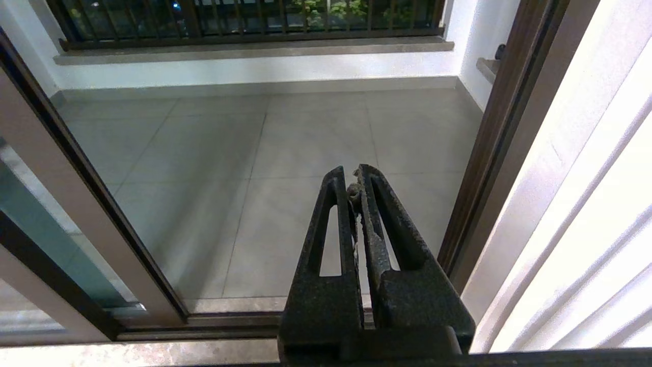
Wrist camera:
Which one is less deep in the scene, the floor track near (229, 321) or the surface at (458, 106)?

The floor track near (229, 321).

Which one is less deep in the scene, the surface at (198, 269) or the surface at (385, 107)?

The surface at (198, 269).

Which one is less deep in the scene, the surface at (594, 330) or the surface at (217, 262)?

The surface at (594, 330).

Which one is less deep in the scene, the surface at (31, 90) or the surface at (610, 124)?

The surface at (610, 124).

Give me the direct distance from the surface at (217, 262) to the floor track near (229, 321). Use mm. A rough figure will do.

211 mm.

